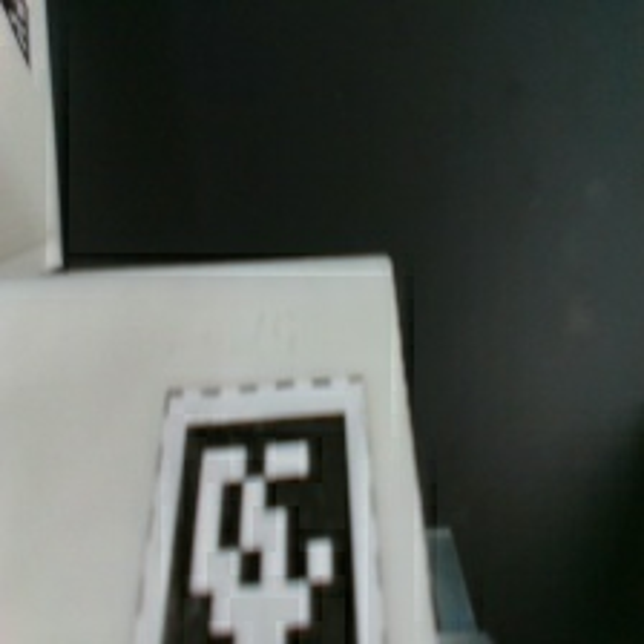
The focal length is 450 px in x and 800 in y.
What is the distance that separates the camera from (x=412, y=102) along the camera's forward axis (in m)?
0.19

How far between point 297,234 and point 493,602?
0.317 ft

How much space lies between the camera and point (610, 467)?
151mm

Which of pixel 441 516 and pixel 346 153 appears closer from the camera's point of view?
pixel 441 516

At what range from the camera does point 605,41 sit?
0.20 metres

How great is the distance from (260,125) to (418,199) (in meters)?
0.07

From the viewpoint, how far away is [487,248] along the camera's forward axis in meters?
0.17

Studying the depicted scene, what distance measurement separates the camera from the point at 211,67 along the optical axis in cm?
19.3

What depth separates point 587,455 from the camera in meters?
0.15

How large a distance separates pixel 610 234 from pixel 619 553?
0.07m

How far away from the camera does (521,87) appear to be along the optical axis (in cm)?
19.3

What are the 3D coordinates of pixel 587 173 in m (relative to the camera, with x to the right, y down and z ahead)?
(0.104, -0.032, 0.181)

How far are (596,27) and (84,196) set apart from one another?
219 millimetres

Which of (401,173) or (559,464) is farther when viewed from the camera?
(401,173)

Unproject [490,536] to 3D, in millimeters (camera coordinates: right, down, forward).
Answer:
(52, 39, 145)

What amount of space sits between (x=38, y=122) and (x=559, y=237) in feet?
0.65

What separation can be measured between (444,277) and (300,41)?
0.282 ft

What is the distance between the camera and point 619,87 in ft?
0.63

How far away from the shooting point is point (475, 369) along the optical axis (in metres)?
0.16

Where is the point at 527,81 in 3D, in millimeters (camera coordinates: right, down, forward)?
(85, -56, 193)
